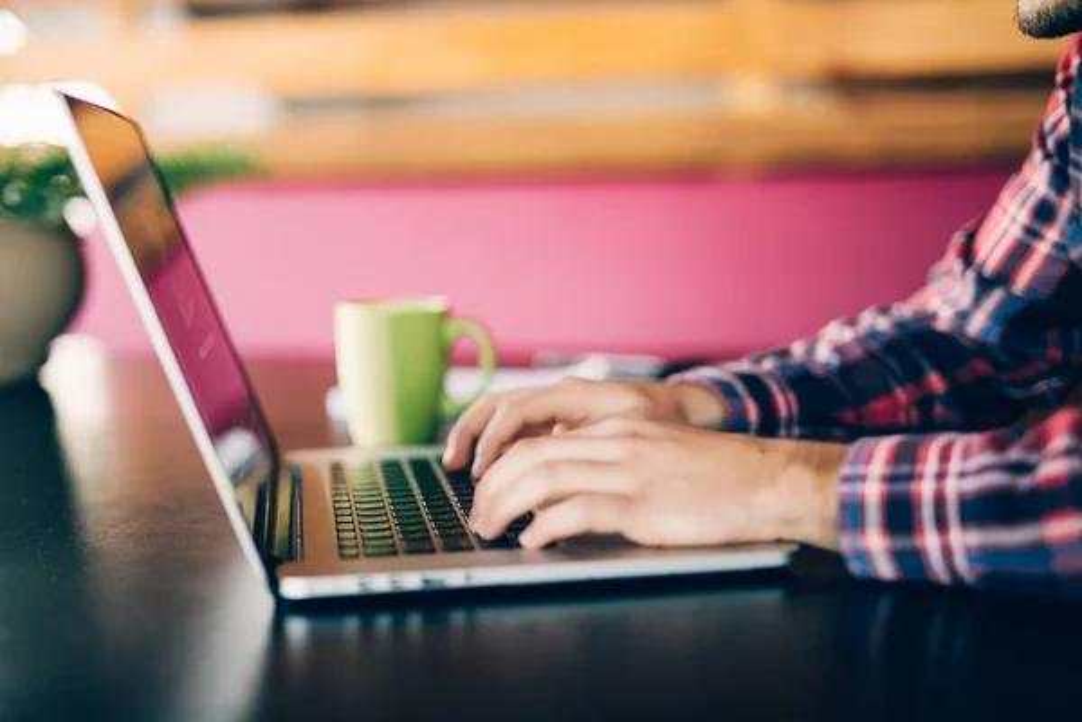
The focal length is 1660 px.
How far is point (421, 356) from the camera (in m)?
1.074
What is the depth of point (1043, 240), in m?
1.163
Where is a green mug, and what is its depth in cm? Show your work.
Position in the image: (403, 367)
Edge pixels: (368, 446), (431, 296)
Apparent span = sqrt((431 - 368)^2 + (446 - 296)^2) = 163 px
Actual span ≈ 10.4 cm
Distance from the camera = focal length * actual span / apparent span = 1660 * 10.4 / 163 = 105.9 cm
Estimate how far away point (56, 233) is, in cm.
130.3
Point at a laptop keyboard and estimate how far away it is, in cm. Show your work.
Position in the image: (406, 509)
Edge pixels: (330, 497), (525, 527)
Apparent span = sqrt((525 - 330)^2 + (527 - 497)^2) = 197 px
Actual span ≈ 10.1 cm
Distance from the camera = focal length * actual span / apparent span = 1660 * 10.1 / 197 = 85.1 cm
